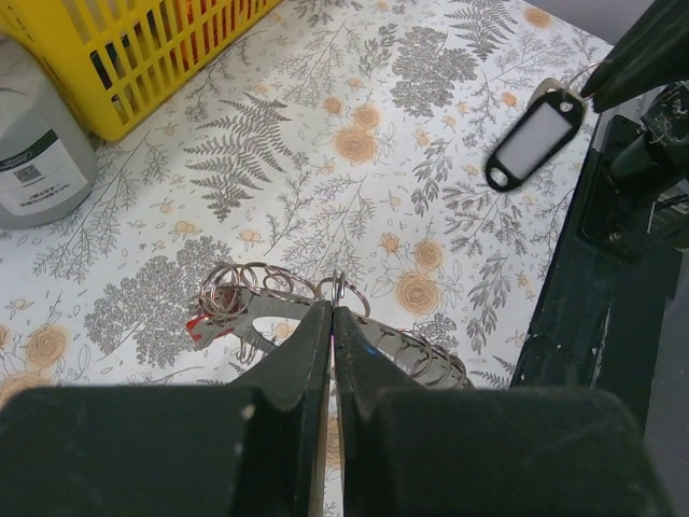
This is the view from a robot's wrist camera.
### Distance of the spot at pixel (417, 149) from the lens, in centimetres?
45.8

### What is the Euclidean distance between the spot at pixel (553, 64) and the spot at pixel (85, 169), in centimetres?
56.8

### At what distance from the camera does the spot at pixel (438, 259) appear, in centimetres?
40.9

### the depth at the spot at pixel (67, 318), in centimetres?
33.6

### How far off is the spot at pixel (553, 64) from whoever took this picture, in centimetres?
55.1

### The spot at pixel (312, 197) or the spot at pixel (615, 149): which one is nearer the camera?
spot at pixel (312, 197)

